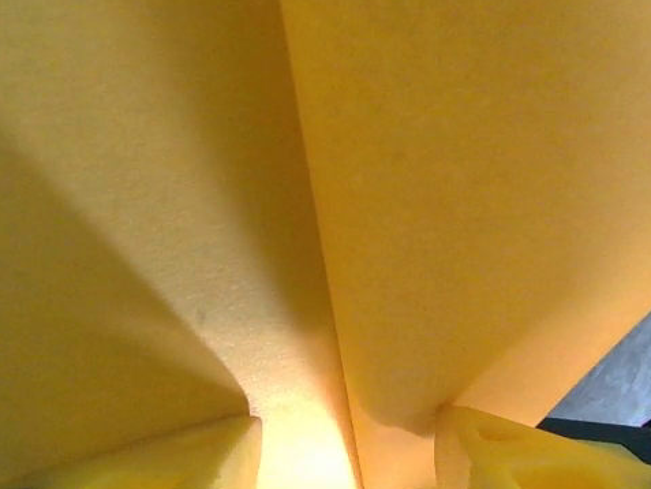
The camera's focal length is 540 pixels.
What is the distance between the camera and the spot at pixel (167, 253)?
65 mm

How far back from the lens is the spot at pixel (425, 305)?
98 mm

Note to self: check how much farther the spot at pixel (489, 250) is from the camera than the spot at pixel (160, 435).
23 mm

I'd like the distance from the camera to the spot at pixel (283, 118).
66 mm

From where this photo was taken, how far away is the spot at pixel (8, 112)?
49 mm

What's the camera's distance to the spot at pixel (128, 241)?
61 mm

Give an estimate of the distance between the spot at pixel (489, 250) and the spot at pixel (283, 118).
53 mm

